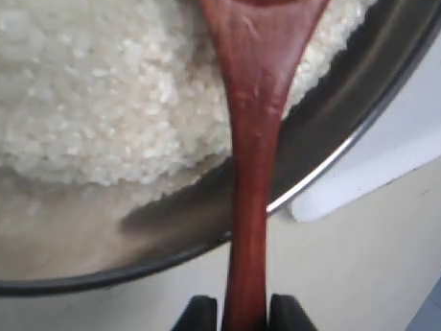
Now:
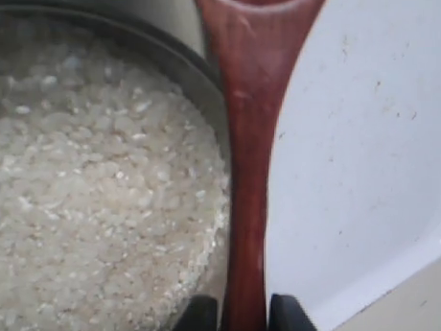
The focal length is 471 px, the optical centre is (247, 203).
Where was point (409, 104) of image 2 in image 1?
out of view
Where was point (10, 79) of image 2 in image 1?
out of view
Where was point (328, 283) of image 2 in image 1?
[368, 144]
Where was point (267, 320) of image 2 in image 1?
on the gripper
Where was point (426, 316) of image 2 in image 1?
[422, 205]
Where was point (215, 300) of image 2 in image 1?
on the gripper
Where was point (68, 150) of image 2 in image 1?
out of view
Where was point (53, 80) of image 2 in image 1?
out of view
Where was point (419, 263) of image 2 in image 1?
out of view
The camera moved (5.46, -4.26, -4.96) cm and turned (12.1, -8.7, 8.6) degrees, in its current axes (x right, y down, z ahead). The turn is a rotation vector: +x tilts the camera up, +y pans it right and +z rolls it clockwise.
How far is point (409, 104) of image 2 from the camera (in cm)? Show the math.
Match in image 1: out of view, so can't triangulate
Depth by eye ≈ 27.6 cm
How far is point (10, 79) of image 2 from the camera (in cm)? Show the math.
Match in image 1: out of view, so can't triangulate
Depth by eye ≈ 12.3 cm
